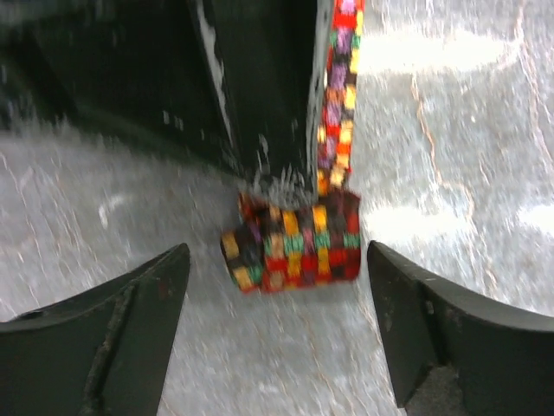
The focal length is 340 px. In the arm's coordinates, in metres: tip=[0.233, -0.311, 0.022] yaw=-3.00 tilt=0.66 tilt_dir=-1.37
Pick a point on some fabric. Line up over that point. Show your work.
Fabric: pixel (306, 247)
Spot straight below the gripper: (278, 251)
Offset right in the picture ≈ 0.012 m
Offset up in the picture ≈ 0.009 m
Picture right, in the arm's axes = (cos(yaw), sin(yaw)) = (cos(-3.00), sin(-3.00)) = (-0.990, -0.141)
Picture up, in the arm's axes = (-sin(yaw), cos(yaw)) = (0.141, -0.990)
Move = offset right * picture right + offset up * picture up = 0.012 * (-0.990, -0.141) + 0.009 * (0.141, -0.990) = (-0.011, -0.011) m
New position = tip + move = (0.233, -0.311) + (-0.011, -0.011) = (0.222, -0.322) m
Distance to move = sqrt((-0.011)^2 + (-0.011)^2) = 0.016 m
Lined up already (within 0.02 m)? 0.016 < 0.02, so yes
